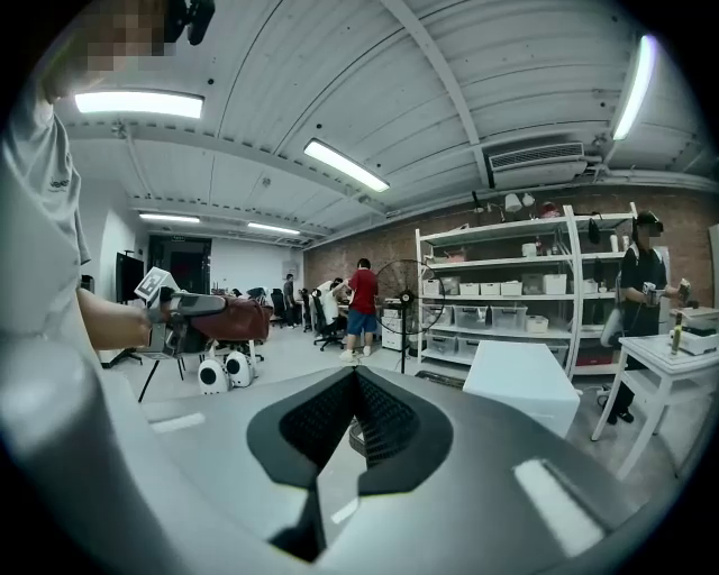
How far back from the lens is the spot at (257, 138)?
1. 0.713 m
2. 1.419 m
2
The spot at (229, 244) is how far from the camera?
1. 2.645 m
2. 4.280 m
2
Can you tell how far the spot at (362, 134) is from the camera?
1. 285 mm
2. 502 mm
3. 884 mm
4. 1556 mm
4
